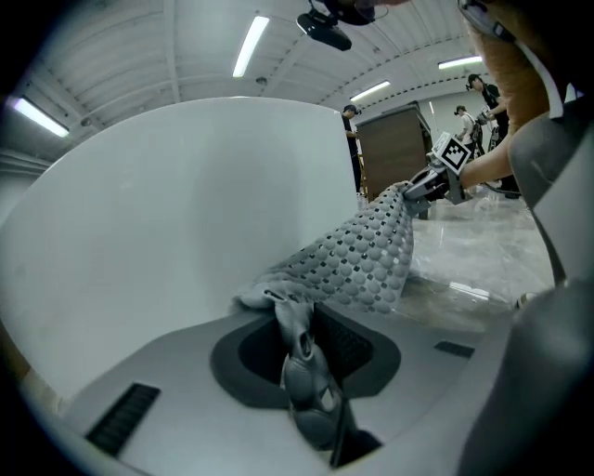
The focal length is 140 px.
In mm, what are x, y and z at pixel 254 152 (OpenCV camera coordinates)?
(-87, -167, 245)

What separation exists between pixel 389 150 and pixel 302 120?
873 millimetres

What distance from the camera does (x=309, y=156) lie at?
1.051 ft

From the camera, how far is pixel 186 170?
0.604 feet

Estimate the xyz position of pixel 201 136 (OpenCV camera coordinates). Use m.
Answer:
(-0.170, -0.176, 0.185)

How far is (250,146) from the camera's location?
237mm

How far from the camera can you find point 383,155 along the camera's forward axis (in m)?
0.846

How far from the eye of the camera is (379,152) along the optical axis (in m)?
0.866

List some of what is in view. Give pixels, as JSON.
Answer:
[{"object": "mat", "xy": [366, 256]}, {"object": "tub wall", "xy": [186, 223]}]

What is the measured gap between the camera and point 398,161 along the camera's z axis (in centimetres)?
77.9

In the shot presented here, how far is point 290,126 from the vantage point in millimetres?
277

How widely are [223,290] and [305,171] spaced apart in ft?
1.052

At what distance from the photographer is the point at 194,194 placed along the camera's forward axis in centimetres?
20.0

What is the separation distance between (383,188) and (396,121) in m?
0.491
